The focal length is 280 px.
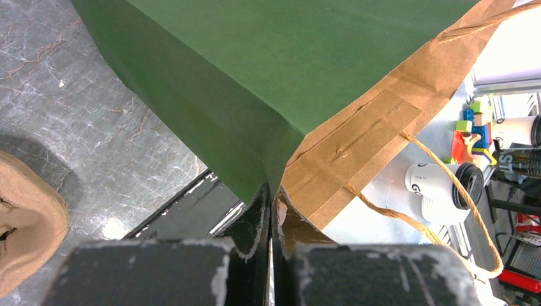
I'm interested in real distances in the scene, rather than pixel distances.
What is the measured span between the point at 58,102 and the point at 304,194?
0.253 m

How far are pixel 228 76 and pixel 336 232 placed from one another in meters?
0.453

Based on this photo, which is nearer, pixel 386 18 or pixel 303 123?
pixel 303 123

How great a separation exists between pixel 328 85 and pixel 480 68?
0.834 m

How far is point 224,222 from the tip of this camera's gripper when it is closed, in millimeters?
240

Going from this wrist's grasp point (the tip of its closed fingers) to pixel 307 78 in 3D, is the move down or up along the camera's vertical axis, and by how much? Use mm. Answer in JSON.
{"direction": "up", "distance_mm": 45}

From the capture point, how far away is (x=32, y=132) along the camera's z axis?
0.837ft

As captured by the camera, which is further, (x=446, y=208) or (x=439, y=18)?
(x=446, y=208)

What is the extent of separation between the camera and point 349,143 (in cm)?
23.4

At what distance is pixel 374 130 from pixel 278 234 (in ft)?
0.621

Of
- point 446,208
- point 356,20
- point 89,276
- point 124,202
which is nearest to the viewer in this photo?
point 89,276

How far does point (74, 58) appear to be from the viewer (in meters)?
0.267

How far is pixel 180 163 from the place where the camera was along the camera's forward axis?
33.3cm

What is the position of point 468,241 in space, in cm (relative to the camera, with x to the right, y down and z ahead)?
(52.0, 23.5, 73.2)

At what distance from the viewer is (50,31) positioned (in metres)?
0.255

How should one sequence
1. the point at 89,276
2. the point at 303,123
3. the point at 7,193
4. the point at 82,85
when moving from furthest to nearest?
1. the point at 82,85
2. the point at 7,193
3. the point at 303,123
4. the point at 89,276

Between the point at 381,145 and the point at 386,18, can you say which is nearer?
the point at 386,18

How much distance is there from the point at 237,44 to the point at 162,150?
0.247m

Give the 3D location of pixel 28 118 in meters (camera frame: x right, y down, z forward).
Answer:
(-0.228, -0.032, 0.253)

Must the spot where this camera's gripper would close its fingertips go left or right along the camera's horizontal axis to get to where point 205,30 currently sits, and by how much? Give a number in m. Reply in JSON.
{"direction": "left", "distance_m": 0.026}

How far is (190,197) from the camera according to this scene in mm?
343

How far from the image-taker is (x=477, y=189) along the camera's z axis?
1.693ft

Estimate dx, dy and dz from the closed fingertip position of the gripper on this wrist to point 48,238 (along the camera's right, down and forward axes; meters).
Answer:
(-0.174, 0.047, 0.062)

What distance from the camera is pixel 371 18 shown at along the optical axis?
4.60 inches

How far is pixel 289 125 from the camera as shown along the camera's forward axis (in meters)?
0.086

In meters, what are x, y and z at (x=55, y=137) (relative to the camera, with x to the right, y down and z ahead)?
(-0.213, -0.016, 0.265)

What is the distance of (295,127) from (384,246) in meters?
0.056
